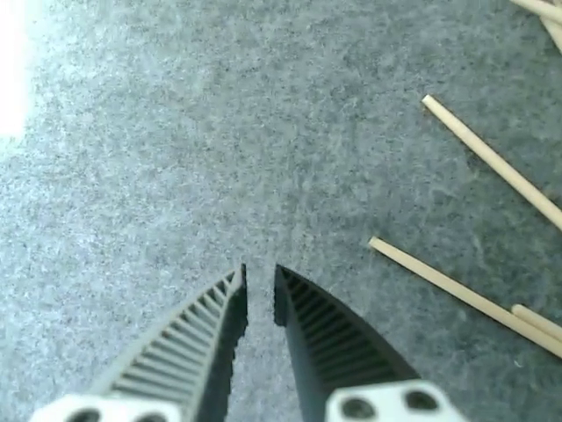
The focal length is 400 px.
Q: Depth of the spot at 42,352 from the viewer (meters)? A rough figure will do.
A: About 0.21m from the camera.
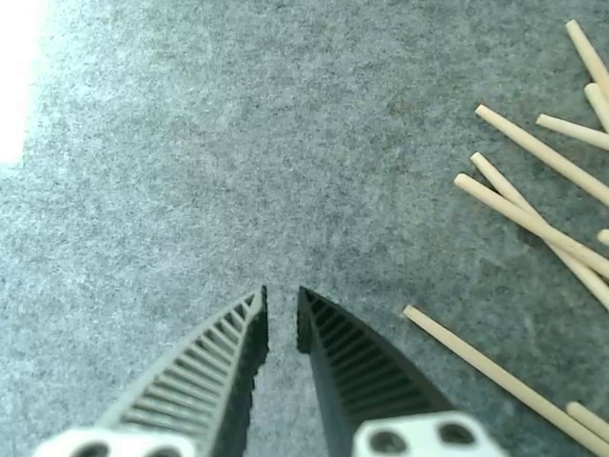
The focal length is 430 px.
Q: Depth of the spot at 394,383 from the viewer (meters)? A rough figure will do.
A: About 0.09m from the camera.
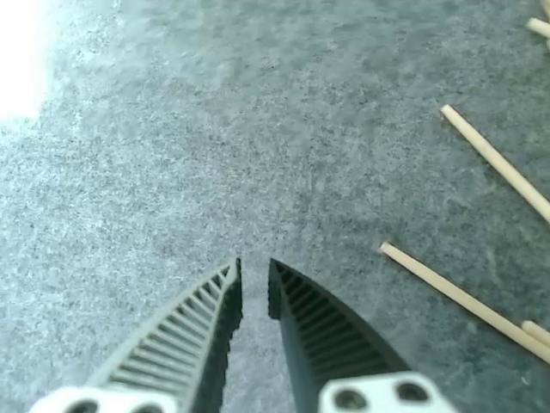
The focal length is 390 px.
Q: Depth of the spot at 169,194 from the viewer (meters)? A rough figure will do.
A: About 0.20m from the camera.
